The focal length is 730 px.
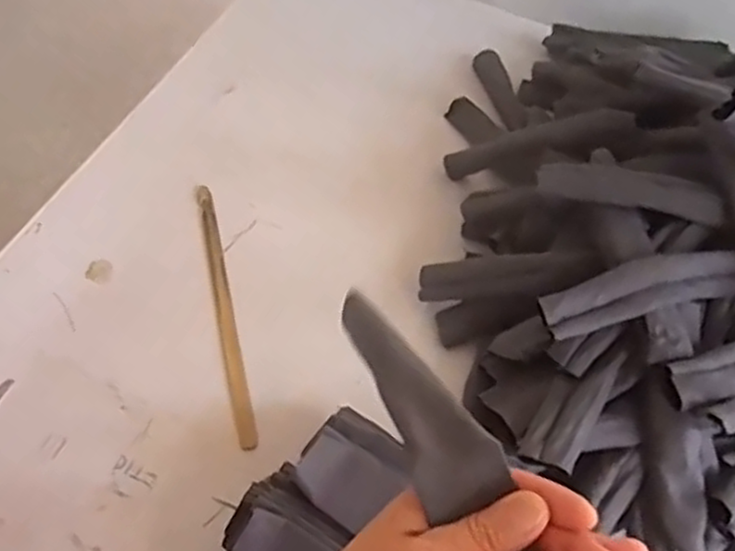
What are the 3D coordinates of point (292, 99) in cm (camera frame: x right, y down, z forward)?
(-8.4, -19.4, 80.4)

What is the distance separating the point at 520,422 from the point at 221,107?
0.45m

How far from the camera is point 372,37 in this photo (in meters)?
0.88

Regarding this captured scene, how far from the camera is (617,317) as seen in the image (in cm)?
54.9

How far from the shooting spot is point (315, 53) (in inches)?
33.44

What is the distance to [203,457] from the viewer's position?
0.56 meters

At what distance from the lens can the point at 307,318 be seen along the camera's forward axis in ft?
2.16

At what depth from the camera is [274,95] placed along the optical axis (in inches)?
31.64

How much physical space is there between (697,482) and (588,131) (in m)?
0.30

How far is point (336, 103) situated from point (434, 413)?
52.6 centimetres

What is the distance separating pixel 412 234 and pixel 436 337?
116mm

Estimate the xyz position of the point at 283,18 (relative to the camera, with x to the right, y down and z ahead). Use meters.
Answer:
(-0.102, -0.306, 0.869)

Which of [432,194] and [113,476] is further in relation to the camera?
[432,194]

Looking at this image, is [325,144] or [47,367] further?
[325,144]

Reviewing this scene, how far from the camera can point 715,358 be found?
1.780 ft

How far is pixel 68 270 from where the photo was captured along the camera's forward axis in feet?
2.11

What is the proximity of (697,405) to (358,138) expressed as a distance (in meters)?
0.42

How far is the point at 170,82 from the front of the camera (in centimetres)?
78.2

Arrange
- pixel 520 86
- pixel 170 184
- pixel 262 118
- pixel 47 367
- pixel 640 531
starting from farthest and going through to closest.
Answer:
pixel 520 86, pixel 262 118, pixel 170 184, pixel 47 367, pixel 640 531

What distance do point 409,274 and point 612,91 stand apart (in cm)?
25.9

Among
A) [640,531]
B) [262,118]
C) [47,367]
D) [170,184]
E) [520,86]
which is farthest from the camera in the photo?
[520,86]

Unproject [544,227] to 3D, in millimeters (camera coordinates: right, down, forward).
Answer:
(148, -41, 637)

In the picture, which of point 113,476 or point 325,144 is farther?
point 325,144
